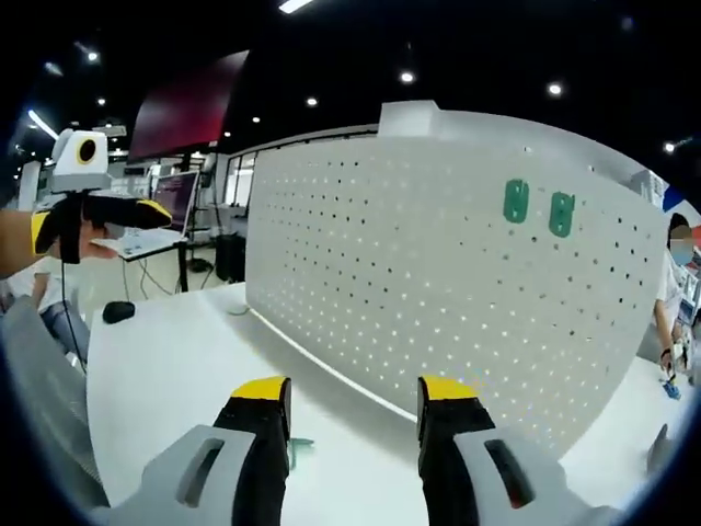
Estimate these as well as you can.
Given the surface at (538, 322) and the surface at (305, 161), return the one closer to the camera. The surface at (538, 322)
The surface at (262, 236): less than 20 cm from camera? No
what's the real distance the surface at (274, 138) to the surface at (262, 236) About 564.7 cm
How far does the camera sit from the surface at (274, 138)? About 477.2 cm
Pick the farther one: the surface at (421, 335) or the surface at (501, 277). The surface at (421, 335)
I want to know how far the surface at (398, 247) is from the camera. About 27.1 cm
